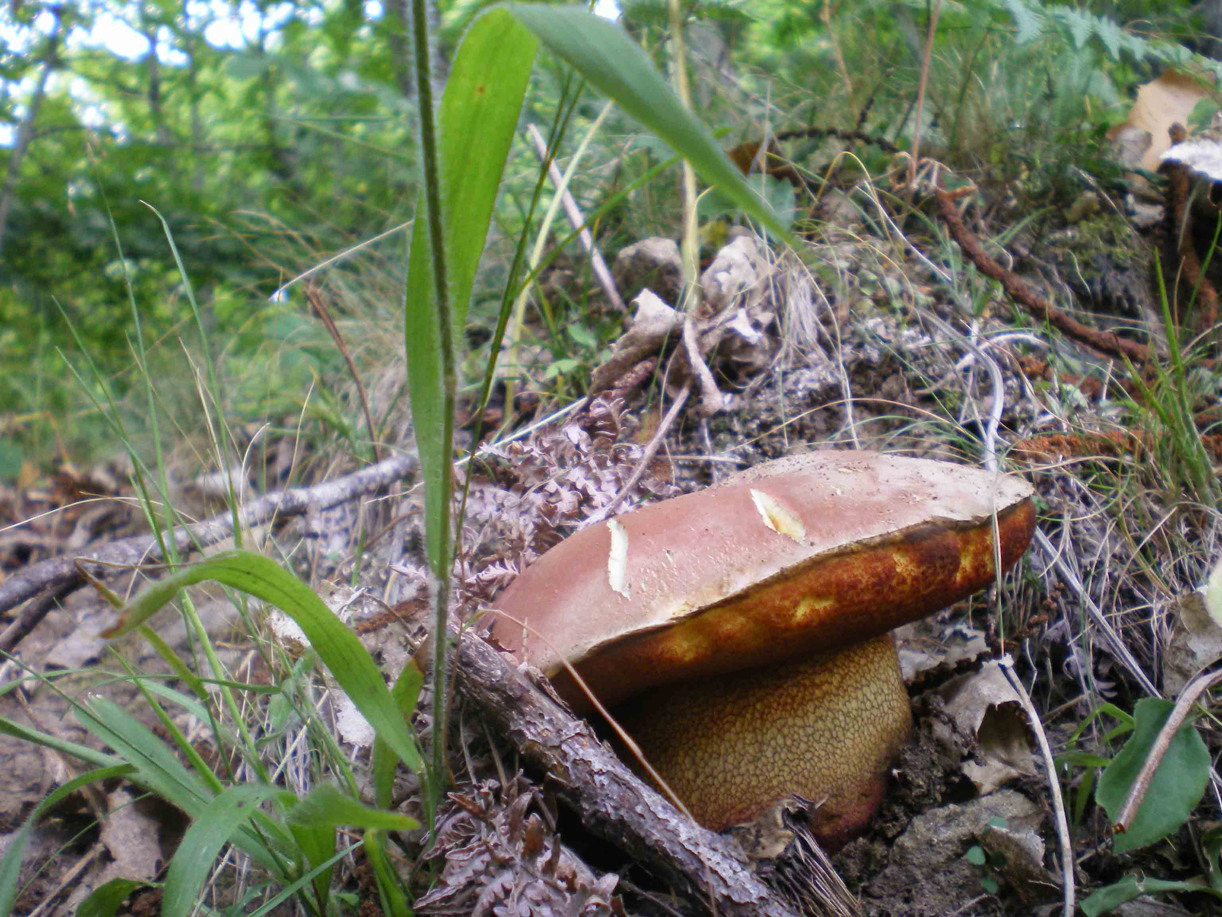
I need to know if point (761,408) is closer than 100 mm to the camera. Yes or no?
no

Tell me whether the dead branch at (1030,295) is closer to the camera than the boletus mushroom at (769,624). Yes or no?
no

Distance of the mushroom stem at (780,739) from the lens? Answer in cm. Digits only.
21.4

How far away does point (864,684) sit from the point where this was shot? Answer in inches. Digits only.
8.8

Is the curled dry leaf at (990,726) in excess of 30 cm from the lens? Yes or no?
no

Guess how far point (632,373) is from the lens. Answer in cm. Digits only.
35.7

